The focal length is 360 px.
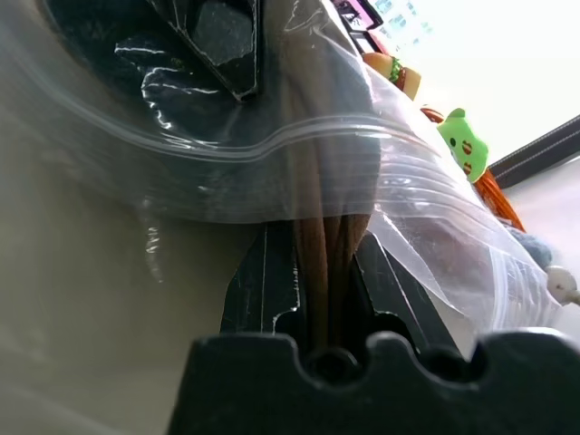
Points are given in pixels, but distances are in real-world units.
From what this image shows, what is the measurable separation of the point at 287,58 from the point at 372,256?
50 mm

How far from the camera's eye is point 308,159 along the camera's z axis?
0.075 metres

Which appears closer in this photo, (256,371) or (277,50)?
(256,371)

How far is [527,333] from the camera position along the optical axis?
61mm

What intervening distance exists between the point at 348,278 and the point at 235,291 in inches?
0.88

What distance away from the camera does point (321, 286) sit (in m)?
0.069

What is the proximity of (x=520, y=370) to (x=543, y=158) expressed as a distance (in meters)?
0.783

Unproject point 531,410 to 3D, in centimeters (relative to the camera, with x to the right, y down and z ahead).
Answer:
(3.4, 2.7, 4.9)

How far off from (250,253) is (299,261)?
1.1 cm

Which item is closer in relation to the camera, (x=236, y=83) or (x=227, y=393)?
(x=227, y=393)

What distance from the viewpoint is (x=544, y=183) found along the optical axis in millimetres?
621

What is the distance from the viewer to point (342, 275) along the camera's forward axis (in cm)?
7.0

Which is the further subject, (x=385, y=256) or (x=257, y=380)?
(x=385, y=256)

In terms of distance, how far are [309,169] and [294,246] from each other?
0.053ft

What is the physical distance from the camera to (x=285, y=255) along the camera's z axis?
7.1 centimetres

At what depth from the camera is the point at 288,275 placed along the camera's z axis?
66 millimetres

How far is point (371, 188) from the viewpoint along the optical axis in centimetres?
7.5

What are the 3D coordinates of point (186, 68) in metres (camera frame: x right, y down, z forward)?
(-0.027, -0.040, 0.097)

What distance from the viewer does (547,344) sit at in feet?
0.190

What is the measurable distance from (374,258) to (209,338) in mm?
35

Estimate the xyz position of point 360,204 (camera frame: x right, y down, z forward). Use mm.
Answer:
(15, -3, 73)
